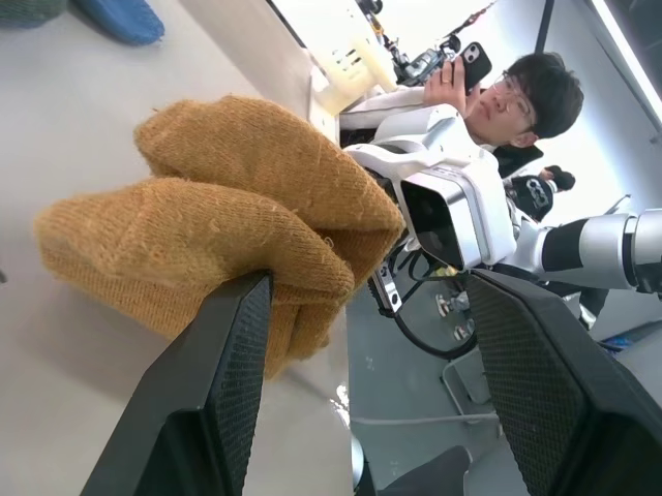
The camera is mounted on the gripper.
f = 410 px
Query: Checking: how far is the point at [538, 114] from my camera right now, in cm? Tell me briefly.
Result: It's about 91.9 cm away.
Query: How much deeper does the point at [139, 18] sit in the image than the point at [152, 381], in cm? Tell me briefly.
Result: It's 17.8 cm deeper.
Query: In this picture, how far from the camera is the point at [492, 256], in cm? Tell me briefly.
Result: That's 17.4 cm.
Query: Would you say the point at [298, 154] sits under 20 cm away from the camera? (Y/N)
Result: Y
Query: Which is the closer of the two, the point at [352, 202] or the point at [303, 63]? Tell me briefly.
Result: It looks like the point at [352, 202] is nearer.
Query: Measure the straight-line distance from the point at [492, 256] to the point at [352, 202]. (Unit: cm) Tell me briefly.
Result: It comes to 9.0 cm.
Query: If you measured straight from the point at [152, 381] to the point at [538, 114] with a ruler, what would you get, in cm? Tell me briefly.
Result: 104.4 cm
